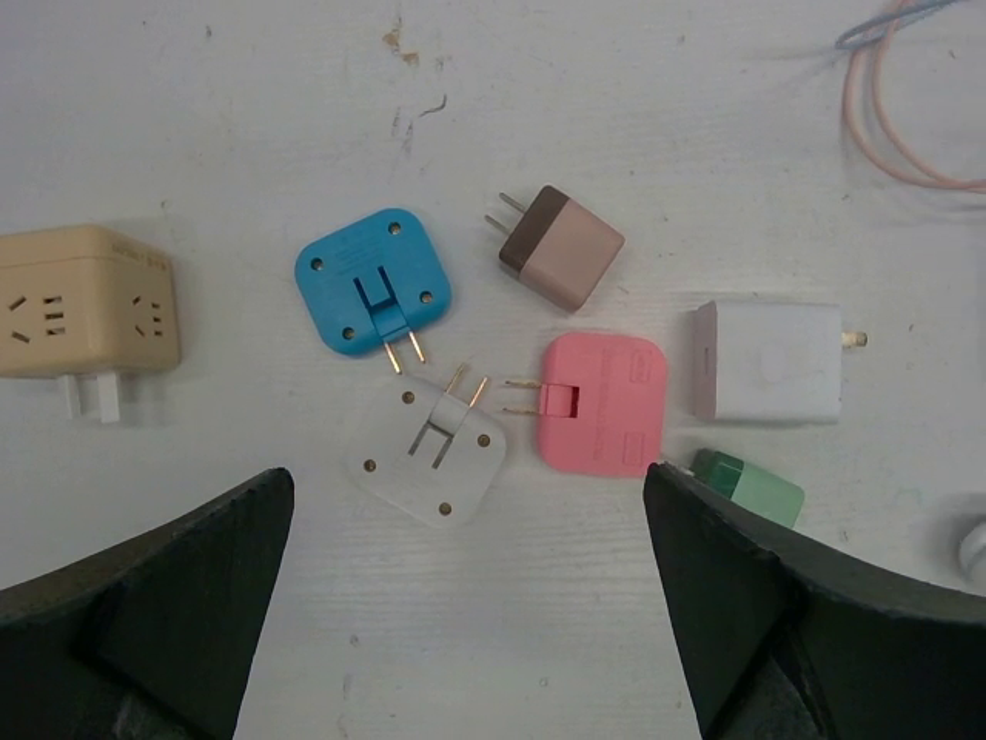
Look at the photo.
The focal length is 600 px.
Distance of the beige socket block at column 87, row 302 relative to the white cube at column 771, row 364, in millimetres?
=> Roughly 284 millimetres.
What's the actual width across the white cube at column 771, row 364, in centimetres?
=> Roughly 6.1 centimetres.
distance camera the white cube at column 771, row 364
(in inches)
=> Roughly 10.2 inches.
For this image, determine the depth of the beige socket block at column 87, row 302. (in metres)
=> Roughly 0.237 metres.
